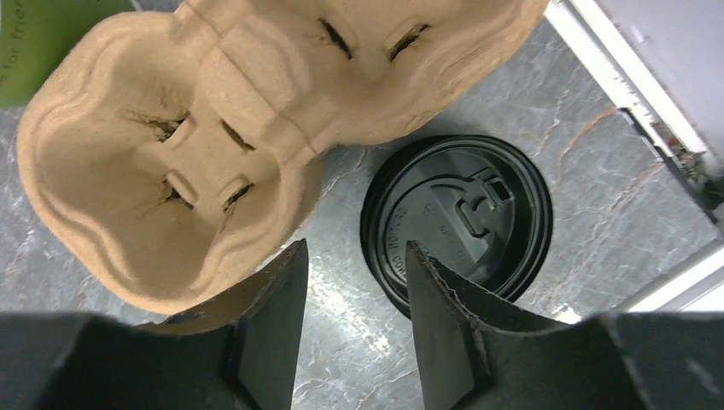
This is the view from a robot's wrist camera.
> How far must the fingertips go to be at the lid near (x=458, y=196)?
About 7.0 cm.
